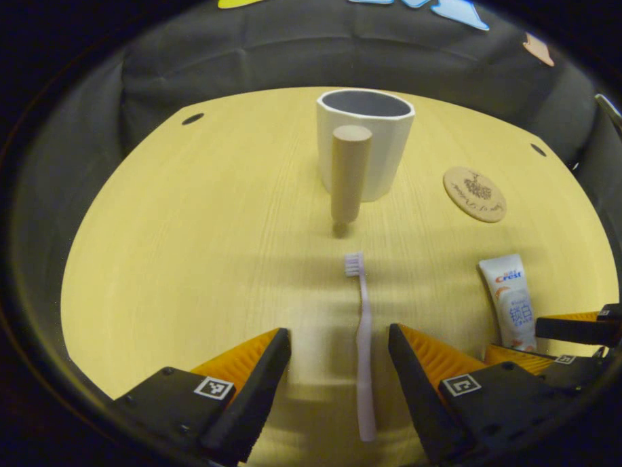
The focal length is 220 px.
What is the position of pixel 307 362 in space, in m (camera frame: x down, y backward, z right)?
(0.110, -0.137, -0.005)

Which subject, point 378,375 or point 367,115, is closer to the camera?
point 378,375

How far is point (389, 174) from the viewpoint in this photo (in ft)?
0.618

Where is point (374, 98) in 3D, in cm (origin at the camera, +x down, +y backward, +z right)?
(-15.9, -17.6, 6.1)

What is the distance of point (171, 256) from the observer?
19.4 centimetres

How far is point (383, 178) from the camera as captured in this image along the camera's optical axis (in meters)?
0.191

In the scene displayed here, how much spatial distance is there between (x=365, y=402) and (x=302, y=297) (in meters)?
0.109

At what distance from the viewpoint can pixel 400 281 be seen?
167 mm

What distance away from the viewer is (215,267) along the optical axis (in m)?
0.185

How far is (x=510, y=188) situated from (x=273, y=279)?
361mm

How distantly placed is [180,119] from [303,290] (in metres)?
0.578

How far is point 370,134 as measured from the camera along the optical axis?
111 mm

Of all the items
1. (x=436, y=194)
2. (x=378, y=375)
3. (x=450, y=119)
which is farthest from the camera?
(x=450, y=119)

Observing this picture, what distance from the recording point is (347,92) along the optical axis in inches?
6.71

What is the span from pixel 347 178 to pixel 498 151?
388mm

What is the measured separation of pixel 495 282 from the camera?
142 mm

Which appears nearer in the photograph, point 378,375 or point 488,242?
point 378,375

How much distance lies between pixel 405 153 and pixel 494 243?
17.8cm

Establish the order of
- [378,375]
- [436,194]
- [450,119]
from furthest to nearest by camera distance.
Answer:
1. [450,119]
2. [436,194]
3. [378,375]

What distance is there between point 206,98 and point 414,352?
2.839ft

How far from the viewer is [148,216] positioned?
229mm

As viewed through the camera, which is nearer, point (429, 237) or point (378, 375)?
point (378, 375)

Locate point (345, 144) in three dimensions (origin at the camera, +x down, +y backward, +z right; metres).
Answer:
(-0.057, -0.111, 0.018)
